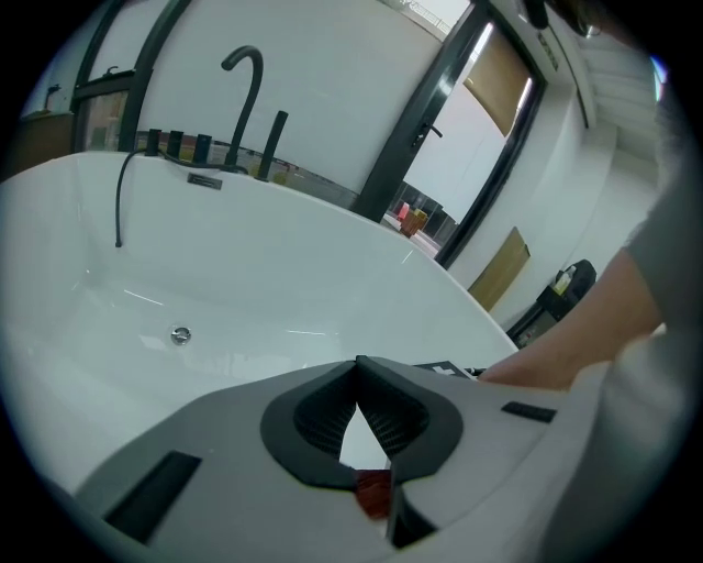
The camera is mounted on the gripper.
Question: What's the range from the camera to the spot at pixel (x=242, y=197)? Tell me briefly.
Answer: About 13.9 inches.

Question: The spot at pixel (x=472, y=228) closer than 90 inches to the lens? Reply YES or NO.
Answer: YES

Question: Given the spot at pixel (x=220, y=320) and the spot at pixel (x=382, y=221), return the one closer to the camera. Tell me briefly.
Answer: The spot at pixel (x=220, y=320), I think.

